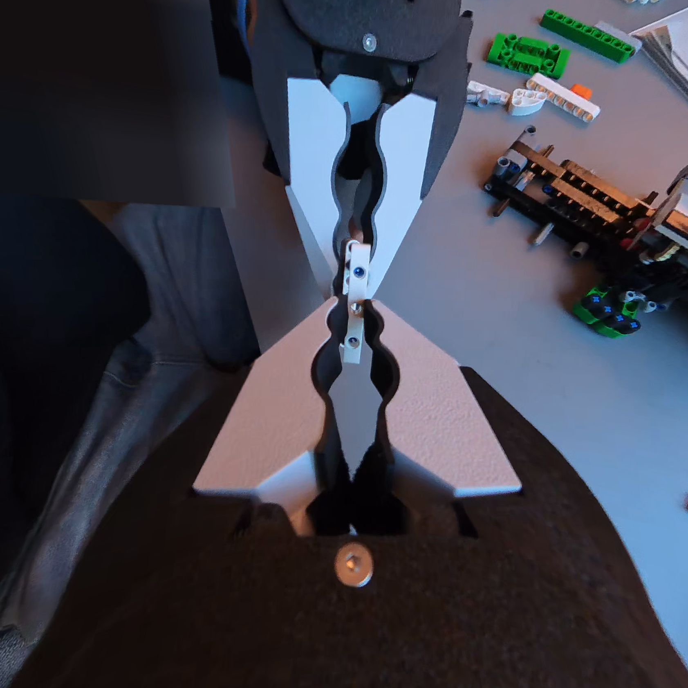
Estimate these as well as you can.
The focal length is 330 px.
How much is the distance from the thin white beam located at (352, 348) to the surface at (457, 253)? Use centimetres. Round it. 11cm
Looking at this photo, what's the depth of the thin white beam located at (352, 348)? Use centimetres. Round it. 15cm
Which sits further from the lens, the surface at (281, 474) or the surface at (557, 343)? the surface at (557, 343)
